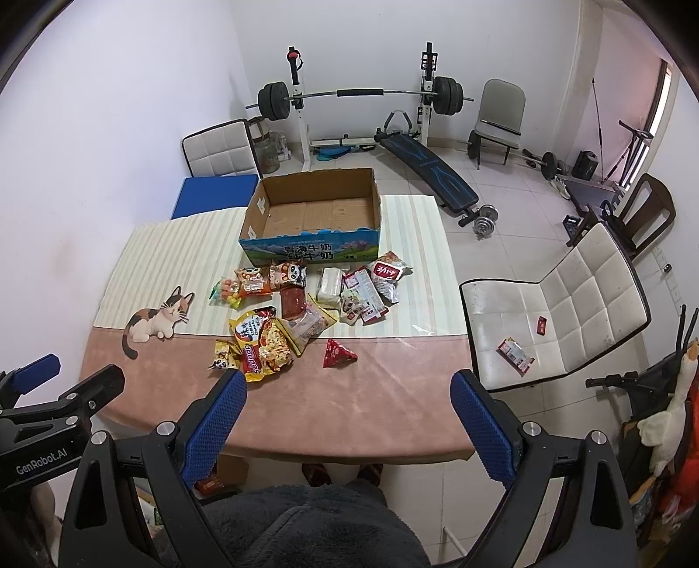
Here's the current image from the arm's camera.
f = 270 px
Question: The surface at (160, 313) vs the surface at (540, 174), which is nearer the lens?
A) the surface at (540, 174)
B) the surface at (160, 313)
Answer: B

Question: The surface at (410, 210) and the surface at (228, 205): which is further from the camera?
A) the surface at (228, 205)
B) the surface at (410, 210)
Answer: A

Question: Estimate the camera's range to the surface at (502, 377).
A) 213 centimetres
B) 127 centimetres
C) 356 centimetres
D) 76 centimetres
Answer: D

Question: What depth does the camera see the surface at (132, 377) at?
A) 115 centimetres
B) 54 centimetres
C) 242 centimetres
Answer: B

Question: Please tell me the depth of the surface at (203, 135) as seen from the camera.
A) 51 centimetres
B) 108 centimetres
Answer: B

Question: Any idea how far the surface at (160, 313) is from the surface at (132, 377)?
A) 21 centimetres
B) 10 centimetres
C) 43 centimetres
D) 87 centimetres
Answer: A

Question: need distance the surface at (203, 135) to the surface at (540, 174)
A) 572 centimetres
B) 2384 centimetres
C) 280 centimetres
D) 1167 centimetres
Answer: C

